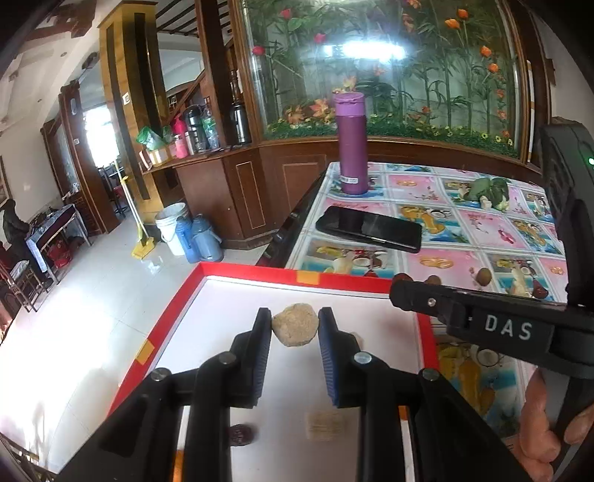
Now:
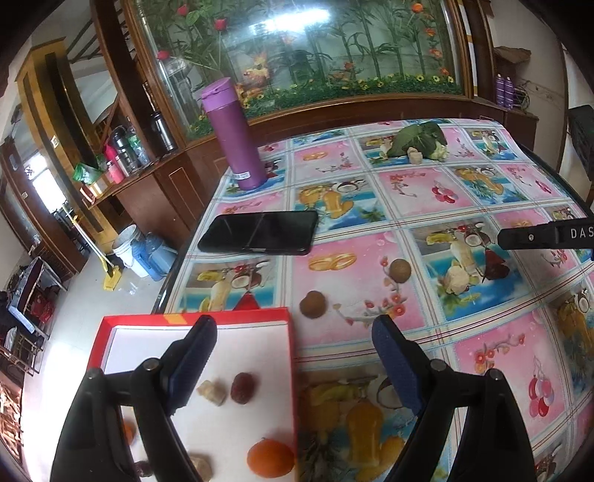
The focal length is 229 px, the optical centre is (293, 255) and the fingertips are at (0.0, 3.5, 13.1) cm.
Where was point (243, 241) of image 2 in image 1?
[363, 230]
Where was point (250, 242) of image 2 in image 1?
[370, 232]
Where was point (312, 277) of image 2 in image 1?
[424, 269]
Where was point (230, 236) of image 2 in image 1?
[349, 224]
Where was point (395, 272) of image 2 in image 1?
[481, 278]
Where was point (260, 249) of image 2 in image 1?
[380, 239]
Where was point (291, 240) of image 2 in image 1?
[406, 240]
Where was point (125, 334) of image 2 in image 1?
[217, 286]
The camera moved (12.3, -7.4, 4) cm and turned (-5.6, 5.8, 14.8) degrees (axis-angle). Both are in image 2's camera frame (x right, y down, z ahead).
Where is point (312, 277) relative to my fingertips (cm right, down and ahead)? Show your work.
In image 1: (424, 269)
Lens distortion: too large to triangulate
Depth ≈ 24.8 cm
Right of the camera = (x - centre x) · depth / focal length = (312 - 293) · 24.8 / 229 = 2.1 cm
Down from the camera = (y - centre y) · depth / focal length = (277 - 255) · 24.8 / 229 = 2.4 cm
From the fingertips = (right, down, depth) - fingertips = (2.1, 2.4, 24.8) - (0.0, 3.5, 13.1) = (2.1, -1.1, 11.7) cm
Would closing now pinch that exact spot? no
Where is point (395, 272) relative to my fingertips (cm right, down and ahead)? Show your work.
In image 1: (481, 278)
Lens distortion: too large to triangulate
Depth ≈ 20.6 cm
Right of the camera ≈ 9.9 cm
Down from the camera ≈ 1.7 cm
From the fingertips = (right, down, depth) - fingertips = (9.9, 1.7, 20.6) - (0.0, 3.5, 13.1) = (9.9, -1.8, 7.5) cm
Would closing now pinch that exact spot? no
